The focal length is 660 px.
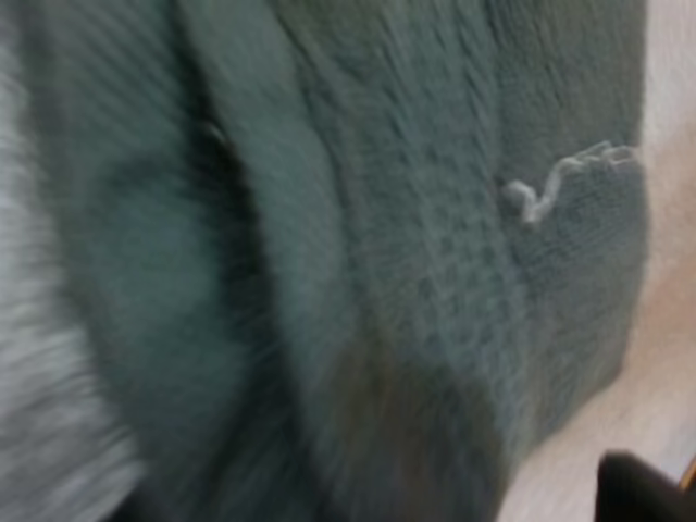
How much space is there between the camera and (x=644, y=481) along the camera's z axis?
0.07 metres

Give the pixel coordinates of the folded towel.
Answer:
(435,216)

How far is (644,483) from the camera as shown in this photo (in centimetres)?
6.7
